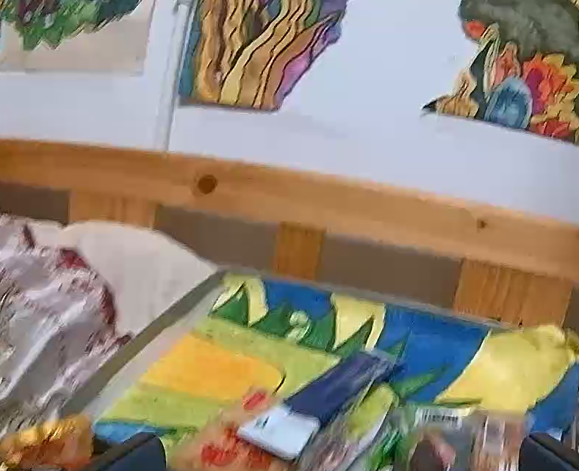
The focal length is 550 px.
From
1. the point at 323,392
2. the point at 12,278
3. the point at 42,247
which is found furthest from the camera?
the point at 42,247

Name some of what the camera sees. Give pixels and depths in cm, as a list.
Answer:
- tray (160,346): 47.7 cm

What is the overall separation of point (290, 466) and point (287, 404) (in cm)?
5.8

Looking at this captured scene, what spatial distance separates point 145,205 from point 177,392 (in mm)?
238

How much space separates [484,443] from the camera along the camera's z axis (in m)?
0.327

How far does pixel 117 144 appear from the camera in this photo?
0.667 meters

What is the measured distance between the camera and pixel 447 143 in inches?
22.73

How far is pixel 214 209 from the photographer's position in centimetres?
57.5

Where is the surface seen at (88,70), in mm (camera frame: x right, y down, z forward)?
(-263, -219, 664)

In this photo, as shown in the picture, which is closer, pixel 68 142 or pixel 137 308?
pixel 137 308

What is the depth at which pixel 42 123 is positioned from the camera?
690mm

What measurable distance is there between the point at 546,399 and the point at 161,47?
22.29 inches

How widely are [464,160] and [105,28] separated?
1.547 feet

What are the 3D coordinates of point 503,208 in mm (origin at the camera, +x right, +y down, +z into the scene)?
(210, -30, 516)

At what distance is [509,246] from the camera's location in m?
0.507

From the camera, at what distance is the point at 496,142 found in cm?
56.4

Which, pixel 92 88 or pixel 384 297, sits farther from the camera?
pixel 92 88

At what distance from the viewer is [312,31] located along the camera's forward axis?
1.951ft
